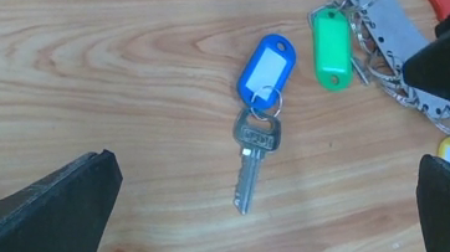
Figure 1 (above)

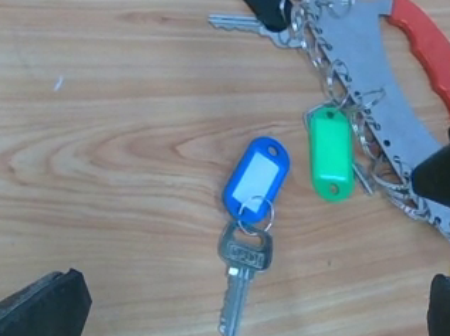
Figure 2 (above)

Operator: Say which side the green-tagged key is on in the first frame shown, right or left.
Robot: right
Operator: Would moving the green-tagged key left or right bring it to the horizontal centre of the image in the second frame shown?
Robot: left
